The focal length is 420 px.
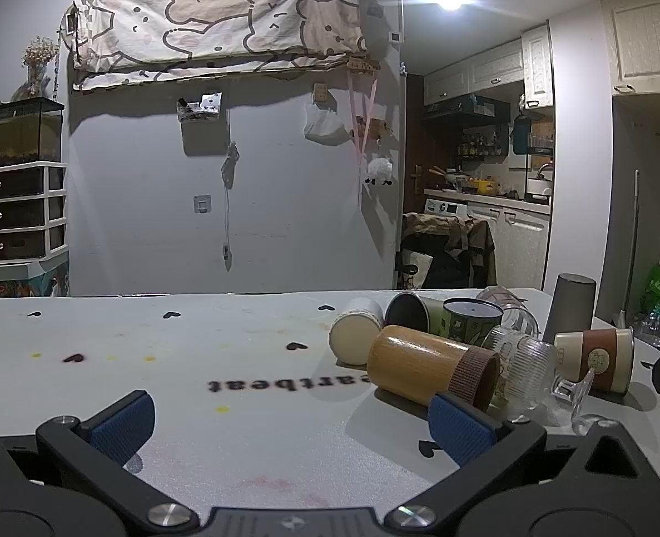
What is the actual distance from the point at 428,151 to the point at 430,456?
11.406 feet

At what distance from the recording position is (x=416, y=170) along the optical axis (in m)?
3.49

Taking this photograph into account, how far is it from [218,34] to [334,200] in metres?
0.66

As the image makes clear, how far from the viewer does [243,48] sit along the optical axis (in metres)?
1.14

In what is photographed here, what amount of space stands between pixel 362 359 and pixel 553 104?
207.1 cm

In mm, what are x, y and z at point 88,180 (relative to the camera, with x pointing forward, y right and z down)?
(1139, -759, -293)

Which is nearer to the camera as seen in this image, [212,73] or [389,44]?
[212,73]

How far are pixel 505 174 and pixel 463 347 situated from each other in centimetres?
301.9

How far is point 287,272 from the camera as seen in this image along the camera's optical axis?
53.21 inches

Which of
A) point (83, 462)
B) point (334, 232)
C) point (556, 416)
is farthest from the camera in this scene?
point (334, 232)

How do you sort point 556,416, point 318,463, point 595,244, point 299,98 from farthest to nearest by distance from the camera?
point 595,244, point 299,98, point 556,416, point 318,463

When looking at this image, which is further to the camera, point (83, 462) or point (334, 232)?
point (334, 232)

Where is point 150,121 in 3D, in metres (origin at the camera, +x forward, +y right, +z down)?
(1.152, -0.546, -0.469)

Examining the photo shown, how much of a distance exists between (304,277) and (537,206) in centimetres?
148.3

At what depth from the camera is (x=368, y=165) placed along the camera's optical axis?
4.332 ft

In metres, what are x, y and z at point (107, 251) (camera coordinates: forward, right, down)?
(1.197, -0.711, -0.063)

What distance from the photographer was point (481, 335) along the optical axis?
421mm

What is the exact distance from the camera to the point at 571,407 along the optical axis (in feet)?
1.22

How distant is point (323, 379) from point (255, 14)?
117.4cm

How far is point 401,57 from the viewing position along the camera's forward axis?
4.259 feet

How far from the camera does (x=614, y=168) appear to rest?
1498 millimetres

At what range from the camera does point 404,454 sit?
313mm

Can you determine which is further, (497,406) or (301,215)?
(301,215)
